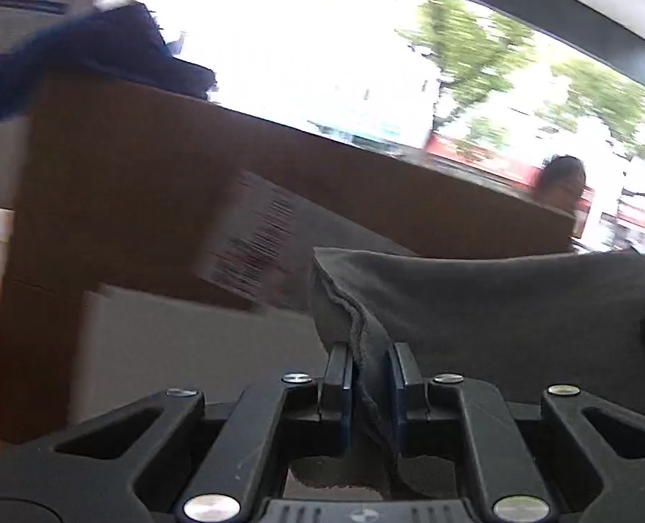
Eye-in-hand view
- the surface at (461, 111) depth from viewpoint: 3.7 meters.
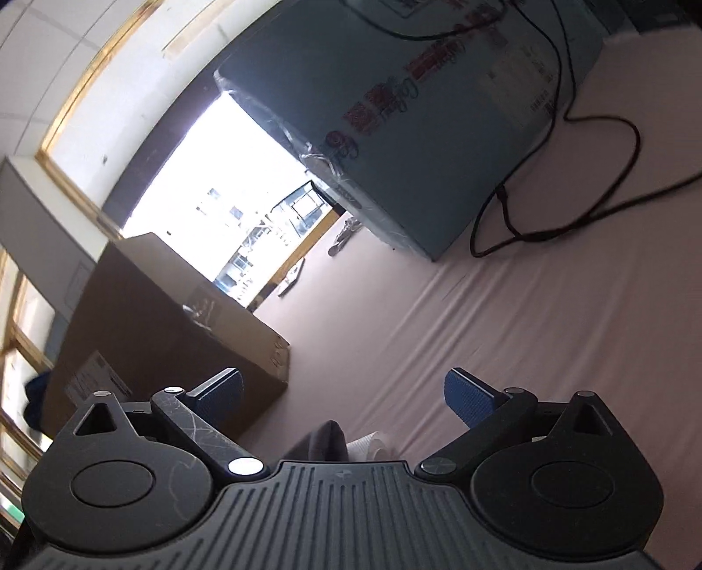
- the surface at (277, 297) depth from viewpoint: 0.9 meters.
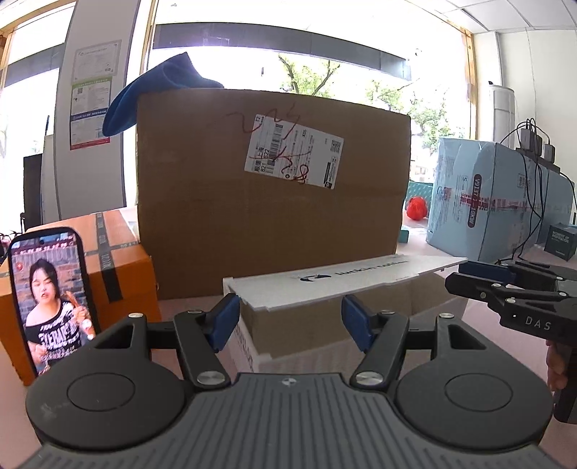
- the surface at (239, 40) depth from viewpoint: 2.8 meters.
